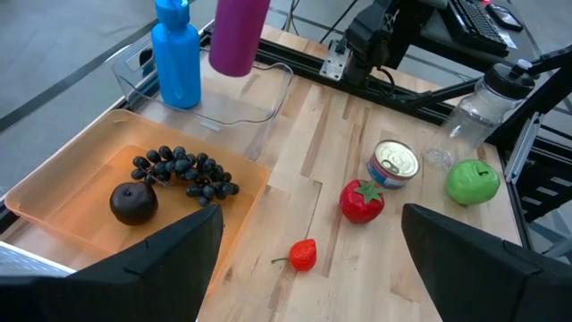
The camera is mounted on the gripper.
**Sweeping across the image from its left edge, which of the blue bottle at pixel (175,41) or the small red fruit at pixel (362,202) would the gripper draw level with first?**
The blue bottle.

**Which direction word would guide someone correctly about where the small red fruit at pixel (362,202) is relative to the blue bottle at pixel (175,41), left or right?**
Right.

**Is a small leftward camera yaw a good way to centre the orange tray at pixel (58,198)?**
Yes.

